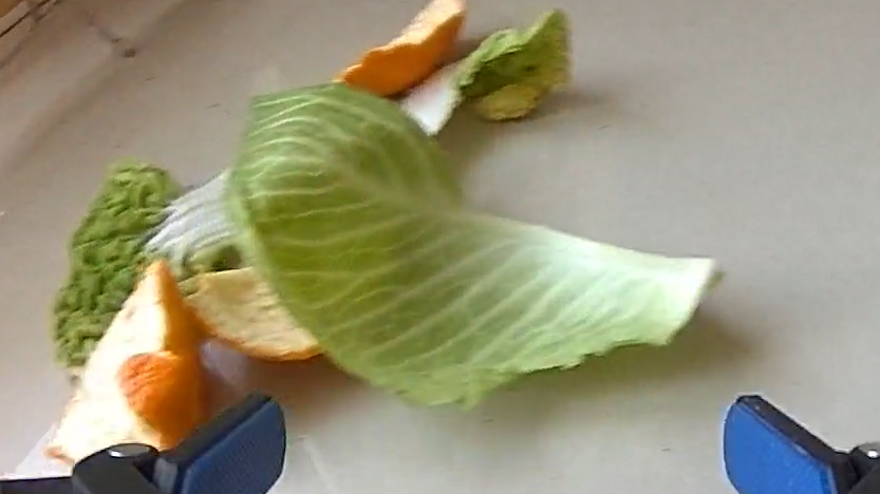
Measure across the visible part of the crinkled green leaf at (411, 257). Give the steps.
Actual span ~ 12.1 cm
Endpoints: (234, 169), (602, 352)
Span in pixels = sqrt((602 - 234)**2 + (352 - 169)**2) = 411 px
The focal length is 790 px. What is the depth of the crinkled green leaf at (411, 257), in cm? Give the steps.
Distance = focal length * actual span / span in pixels = 790 * 12.1 / 411 = 23.3 cm
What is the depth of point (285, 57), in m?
0.37
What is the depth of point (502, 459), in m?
0.22
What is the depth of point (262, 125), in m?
0.25
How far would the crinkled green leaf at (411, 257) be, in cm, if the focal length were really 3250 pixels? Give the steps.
Distance = focal length * actual span / span in pixels = 3250 * 12.1 / 411 = 95.7 cm
